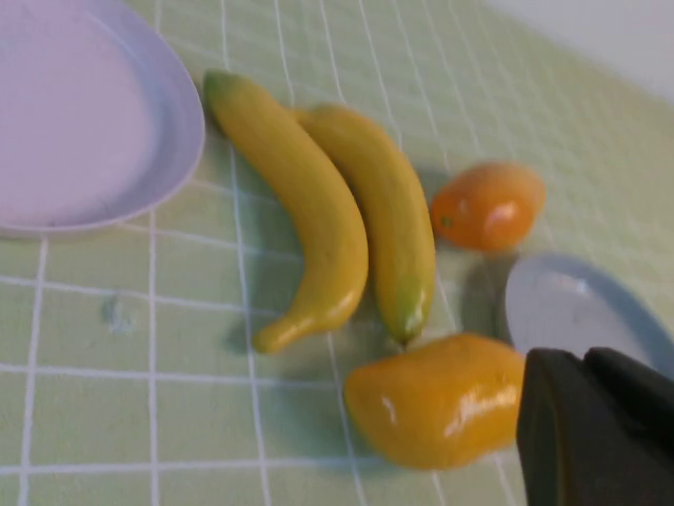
(1) Guess how far point (493, 488) is from the lens.
Solution: Roughly 34.4 cm
(2) Estimate how far from the lens point (87, 317) is.
Solution: Roughly 27.9 cm
(3) Point (212, 103) — depth?
Solution: Roughly 38.3 cm
